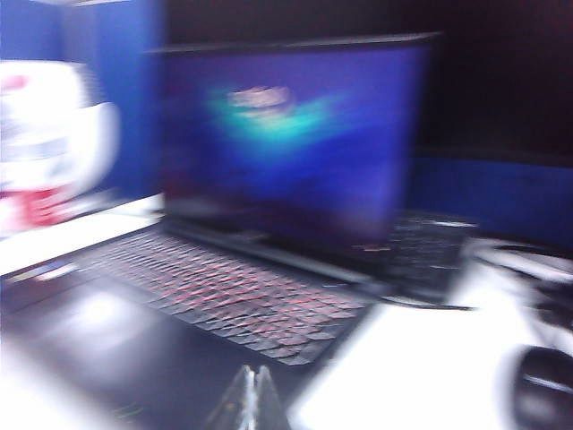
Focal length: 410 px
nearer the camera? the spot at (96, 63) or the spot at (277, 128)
the spot at (277, 128)
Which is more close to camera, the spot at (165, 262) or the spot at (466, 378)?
the spot at (466, 378)
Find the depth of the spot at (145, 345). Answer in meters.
0.327 m
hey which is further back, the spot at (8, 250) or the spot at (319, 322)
the spot at (8, 250)
